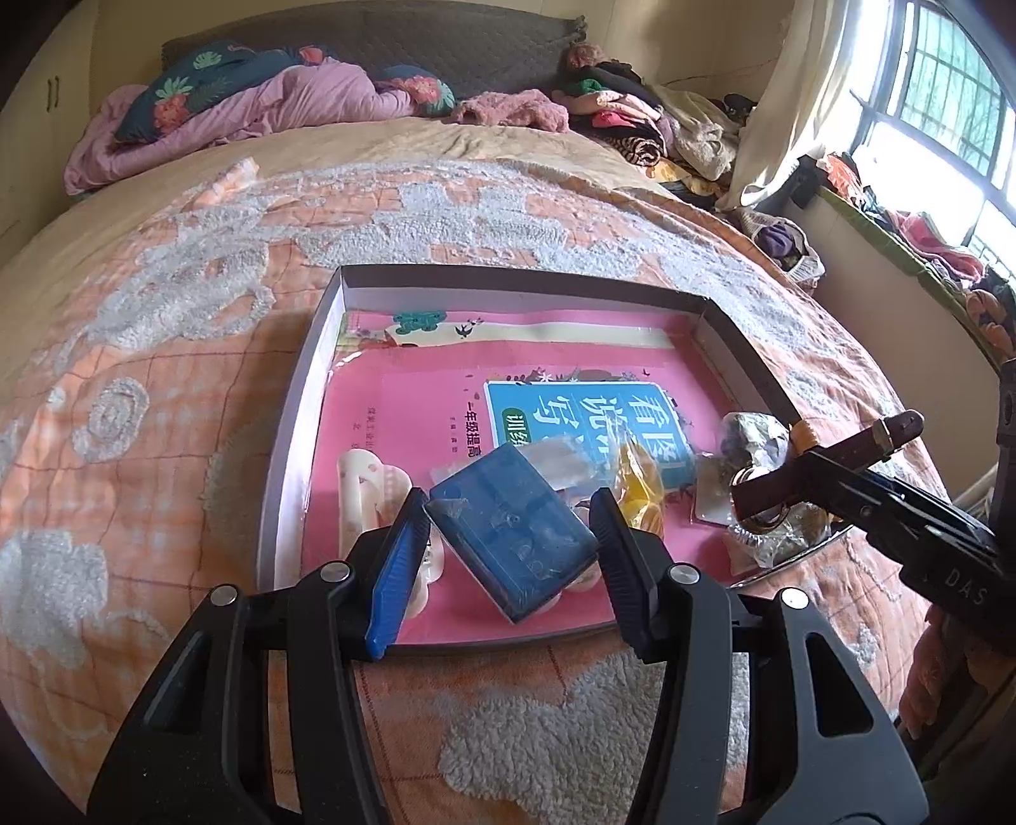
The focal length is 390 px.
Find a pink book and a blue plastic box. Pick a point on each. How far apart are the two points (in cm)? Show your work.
Pink book: pixel (439, 406), depth ≈ 21.3 cm
Blue plastic box: pixel (511, 530), depth ≈ 9.5 cm
Difference across the image ≈ 4.9 cm
Depth difference = 21.3 − 9.5 = 11.8 cm
Distance = √(difference across the image² + depth difference²) = √(4.9² + 11.8²) = 12.8 cm
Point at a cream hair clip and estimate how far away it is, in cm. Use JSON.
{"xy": [372, 485], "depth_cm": 14.7}
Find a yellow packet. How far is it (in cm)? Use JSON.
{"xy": [642, 488], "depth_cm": 16.2}
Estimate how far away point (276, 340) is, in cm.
23.0
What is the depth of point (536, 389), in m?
0.24
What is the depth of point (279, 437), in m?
0.14
